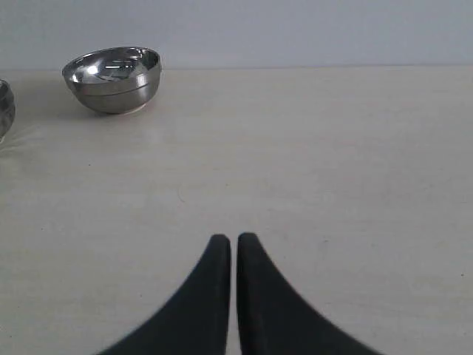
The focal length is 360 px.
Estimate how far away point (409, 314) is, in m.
0.275
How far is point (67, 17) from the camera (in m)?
0.636
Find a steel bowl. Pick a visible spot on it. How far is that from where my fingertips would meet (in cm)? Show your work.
Where the fingertips would meet: pixel (233, 259), depth ≈ 12.0 cm
Steel bowl: pixel (111, 88), depth ≈ 48.9 cm
Forward = object depth - fingertip depth = 48.9 - 12.0 = 36.9 cm
Right of the fingertips ≈ -16.5 cm
Down from the fingertips ≈ -13.1 cm
Distance = sqrt(forward^2 + right^2 + down^2) = sqrt(36.9^2 + (-16.5)^2 + (-13.1)^2) = 42.5 cm
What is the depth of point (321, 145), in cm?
45.8
